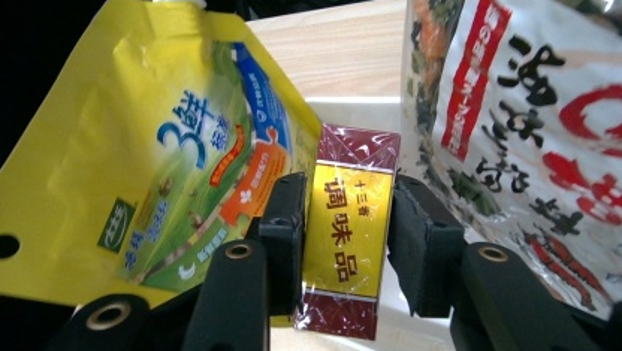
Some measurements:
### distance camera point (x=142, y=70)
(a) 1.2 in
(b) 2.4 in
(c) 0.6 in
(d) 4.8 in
d

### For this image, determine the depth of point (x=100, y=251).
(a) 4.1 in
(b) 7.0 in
a

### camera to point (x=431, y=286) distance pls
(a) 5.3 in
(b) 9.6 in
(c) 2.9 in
c

